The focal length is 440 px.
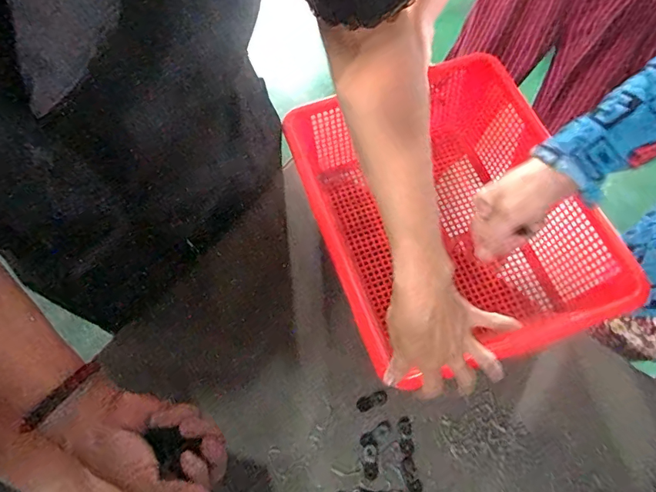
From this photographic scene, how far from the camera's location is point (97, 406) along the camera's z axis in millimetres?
338

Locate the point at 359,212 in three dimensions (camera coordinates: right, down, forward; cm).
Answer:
(4.6, -5.0, 65.7)

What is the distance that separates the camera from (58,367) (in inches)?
13.16

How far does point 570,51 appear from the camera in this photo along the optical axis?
0.752 metres

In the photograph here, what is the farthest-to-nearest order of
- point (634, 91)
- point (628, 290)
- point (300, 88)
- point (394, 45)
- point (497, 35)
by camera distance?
point (497, 35)
point (300, 88)
point (628, 290)
point (634, 91)
point (394, 45)

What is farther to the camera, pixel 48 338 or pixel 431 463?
pixel 431 463

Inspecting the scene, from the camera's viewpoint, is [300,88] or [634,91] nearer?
[634,91]

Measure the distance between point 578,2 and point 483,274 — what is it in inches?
18.41

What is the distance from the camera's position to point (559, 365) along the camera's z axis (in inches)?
22.40

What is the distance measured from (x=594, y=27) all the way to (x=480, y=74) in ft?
0.854

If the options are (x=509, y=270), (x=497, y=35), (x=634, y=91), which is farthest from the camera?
(x=497, y=35)

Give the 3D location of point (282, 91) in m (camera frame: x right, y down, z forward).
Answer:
(-0.056, -0.193, 0.555)

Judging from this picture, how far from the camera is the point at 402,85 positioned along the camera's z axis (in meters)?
0.331

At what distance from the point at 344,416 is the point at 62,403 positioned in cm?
32.1

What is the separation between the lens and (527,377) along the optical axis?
1.853 ft

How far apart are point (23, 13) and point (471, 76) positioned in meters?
0.525

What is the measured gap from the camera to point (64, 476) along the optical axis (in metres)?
0.395

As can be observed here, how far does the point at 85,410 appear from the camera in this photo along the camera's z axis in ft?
1.092

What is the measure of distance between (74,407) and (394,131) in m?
0.319

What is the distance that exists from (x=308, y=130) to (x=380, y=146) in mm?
272

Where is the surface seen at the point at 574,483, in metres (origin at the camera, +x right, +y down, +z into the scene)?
(0.285, 0.276, 0.514)

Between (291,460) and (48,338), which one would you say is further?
(291,460)

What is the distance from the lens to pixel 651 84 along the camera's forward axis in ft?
1.148
